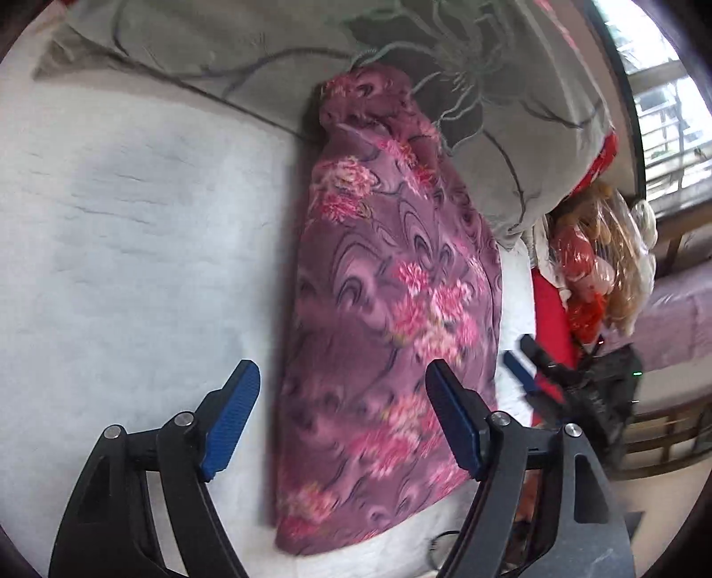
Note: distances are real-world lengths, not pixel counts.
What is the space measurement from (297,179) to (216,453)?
0.634 feet

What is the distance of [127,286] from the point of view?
4.75 inches

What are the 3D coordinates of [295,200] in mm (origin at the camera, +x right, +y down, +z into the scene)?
(-40, -71, 197)

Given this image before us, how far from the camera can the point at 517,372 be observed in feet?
0.942

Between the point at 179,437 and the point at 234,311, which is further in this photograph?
the point at 234,311

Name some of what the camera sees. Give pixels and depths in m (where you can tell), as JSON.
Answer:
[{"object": "white quilted bed", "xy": [133, 248], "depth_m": 0.127}, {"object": "window", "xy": [668, 89]}]

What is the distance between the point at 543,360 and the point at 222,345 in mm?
332

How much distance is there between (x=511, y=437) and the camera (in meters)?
0.063

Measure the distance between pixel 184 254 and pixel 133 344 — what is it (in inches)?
2.46

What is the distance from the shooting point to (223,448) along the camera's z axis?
0.238ft

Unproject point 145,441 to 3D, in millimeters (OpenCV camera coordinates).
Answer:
(-65, 48, 60)

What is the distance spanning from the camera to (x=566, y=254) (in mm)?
607

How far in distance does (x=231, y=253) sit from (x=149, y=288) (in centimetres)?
5.8

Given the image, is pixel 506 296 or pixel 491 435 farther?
pixel 506 296

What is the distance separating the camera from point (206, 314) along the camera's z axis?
145mm

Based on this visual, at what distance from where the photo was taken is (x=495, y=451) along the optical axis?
62mm

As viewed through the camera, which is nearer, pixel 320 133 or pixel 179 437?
pixel 179 437

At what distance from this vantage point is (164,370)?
0.123 m
